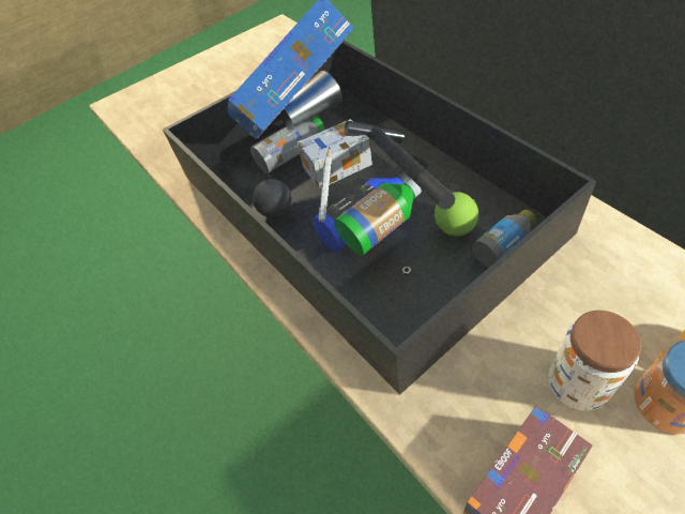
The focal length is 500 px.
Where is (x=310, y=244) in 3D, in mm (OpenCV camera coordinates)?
(-53, -21, 850)

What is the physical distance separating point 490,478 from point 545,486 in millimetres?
57

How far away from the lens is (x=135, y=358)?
5.606 feet

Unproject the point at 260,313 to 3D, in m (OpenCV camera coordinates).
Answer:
(-0.281, 0.194, 1.752)

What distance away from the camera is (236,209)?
31.67 inches

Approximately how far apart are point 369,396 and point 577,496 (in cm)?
27.8

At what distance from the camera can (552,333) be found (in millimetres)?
697

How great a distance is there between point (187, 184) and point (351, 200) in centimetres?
36.1

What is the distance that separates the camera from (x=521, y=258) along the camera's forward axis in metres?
0.680

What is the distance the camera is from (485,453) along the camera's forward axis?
2.010 feet

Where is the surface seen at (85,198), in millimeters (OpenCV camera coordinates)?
(-1099, -250, 2224)

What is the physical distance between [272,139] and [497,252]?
1.530 feet

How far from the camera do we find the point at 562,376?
1.965 feet

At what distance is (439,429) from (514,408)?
4.06 inches

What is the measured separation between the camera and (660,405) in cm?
56.5

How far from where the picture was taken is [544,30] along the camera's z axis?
1.093m

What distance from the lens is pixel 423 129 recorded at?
3.140 ft
